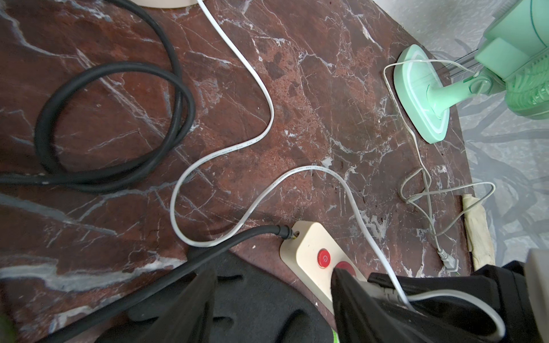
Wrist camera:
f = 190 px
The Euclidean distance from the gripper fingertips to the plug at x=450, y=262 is 44.0 centimeters.
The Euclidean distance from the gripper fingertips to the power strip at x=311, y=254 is 10.1 centimeters.
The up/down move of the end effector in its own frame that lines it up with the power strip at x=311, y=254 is 6.3 centimeters down.
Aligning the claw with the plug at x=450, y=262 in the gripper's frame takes 33.4 centimeters right and 21.9 centimeters down.
